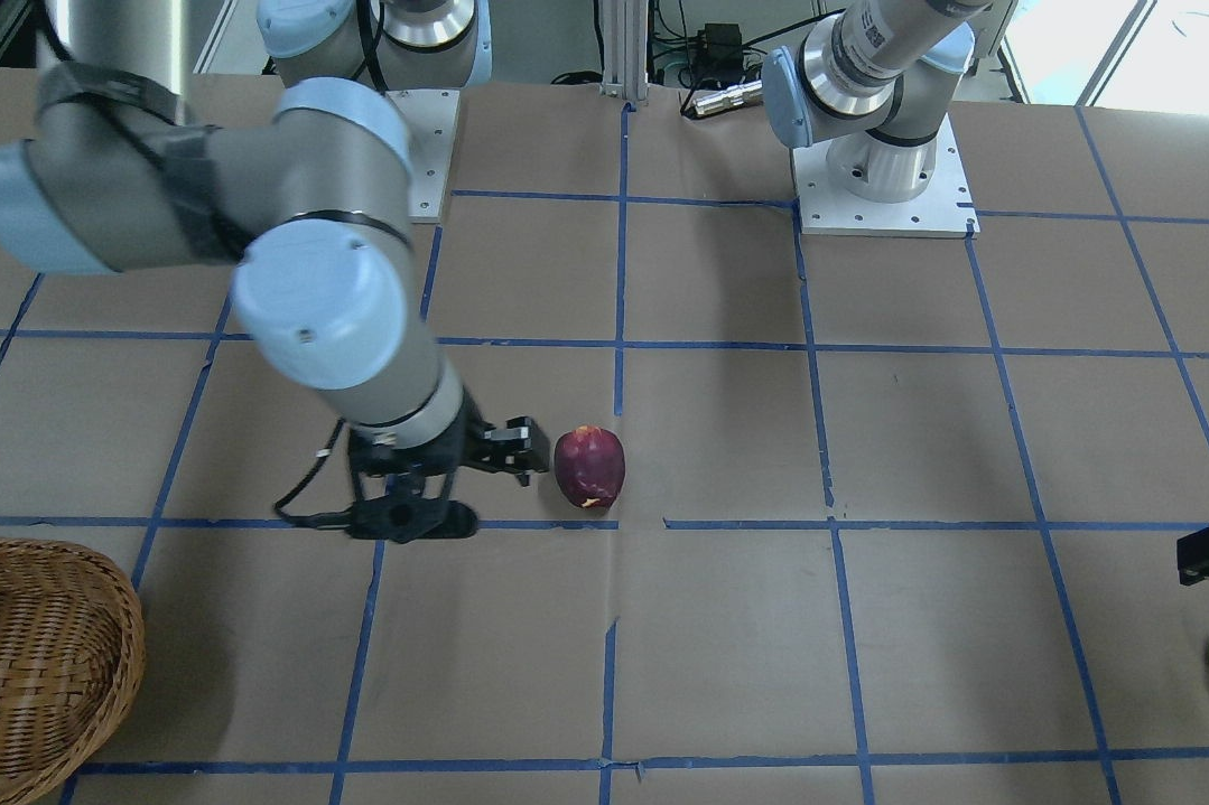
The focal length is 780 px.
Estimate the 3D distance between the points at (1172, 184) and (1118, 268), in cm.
20.3
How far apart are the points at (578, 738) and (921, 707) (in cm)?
33.8
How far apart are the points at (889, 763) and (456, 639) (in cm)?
44.0
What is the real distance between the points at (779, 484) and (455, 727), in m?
0.418
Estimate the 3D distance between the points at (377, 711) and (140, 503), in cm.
35.6
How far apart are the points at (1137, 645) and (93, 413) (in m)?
1.176
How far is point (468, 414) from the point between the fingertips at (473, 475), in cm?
15.3
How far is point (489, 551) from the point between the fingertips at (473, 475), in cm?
17.4
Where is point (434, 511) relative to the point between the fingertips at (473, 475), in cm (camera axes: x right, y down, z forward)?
2.2, 0.8, -18.2
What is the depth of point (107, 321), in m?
0.949
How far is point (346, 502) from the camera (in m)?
0.850
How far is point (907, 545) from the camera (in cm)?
85.8
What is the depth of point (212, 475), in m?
0.862
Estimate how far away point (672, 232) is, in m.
1.068
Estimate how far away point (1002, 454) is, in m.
0.916
